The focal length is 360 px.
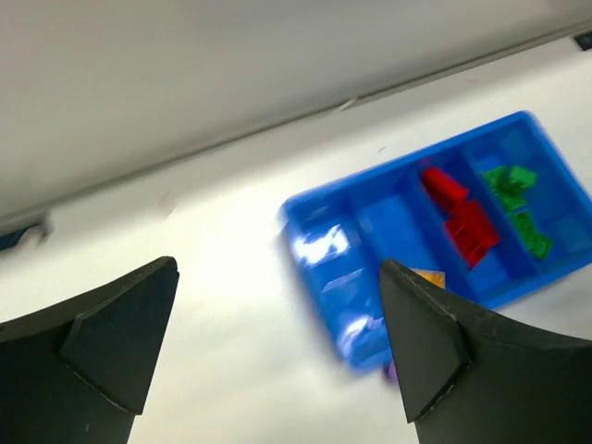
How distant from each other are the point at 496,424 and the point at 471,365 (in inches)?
0.42

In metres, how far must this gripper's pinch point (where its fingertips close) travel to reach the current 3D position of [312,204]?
0.297

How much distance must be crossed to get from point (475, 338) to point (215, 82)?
0.426 m

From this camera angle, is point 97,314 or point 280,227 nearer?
point 97,314

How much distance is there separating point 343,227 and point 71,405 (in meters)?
0.430

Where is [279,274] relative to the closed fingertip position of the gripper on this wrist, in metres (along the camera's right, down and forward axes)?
(-0.007, 0.046, 0.324)

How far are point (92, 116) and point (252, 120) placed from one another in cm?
21.0

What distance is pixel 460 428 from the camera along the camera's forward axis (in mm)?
79

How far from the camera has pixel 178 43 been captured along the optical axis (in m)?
0.361

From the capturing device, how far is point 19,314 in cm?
44.9

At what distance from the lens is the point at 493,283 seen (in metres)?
0.475

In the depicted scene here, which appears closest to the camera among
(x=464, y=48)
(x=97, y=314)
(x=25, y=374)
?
(x=25, y=374)

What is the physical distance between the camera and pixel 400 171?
1.468 feet

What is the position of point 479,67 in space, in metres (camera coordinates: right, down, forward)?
(0.311, -0.259, 0.587)

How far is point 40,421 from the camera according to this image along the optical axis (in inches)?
2.84

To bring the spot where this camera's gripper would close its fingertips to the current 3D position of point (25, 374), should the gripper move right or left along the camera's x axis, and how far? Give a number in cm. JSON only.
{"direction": "left", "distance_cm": 4.3}

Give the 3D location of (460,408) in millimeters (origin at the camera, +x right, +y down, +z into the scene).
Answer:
(37, 39, 78)

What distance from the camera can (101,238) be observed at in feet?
1.571

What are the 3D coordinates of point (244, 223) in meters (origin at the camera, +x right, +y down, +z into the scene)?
(-0.060, -0.003, 0.492)

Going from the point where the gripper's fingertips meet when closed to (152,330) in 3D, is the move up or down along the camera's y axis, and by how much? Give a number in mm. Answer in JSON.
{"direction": "down", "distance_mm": 20}

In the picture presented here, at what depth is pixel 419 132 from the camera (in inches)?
21.36

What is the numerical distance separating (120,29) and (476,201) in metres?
0.462

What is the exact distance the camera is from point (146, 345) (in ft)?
0.392

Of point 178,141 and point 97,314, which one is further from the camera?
point 178,141

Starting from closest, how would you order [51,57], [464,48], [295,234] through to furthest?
1. [51,57]
2. [295,234]
3. [464,48]

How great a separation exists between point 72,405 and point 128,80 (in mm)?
378

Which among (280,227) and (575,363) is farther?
(280,227)
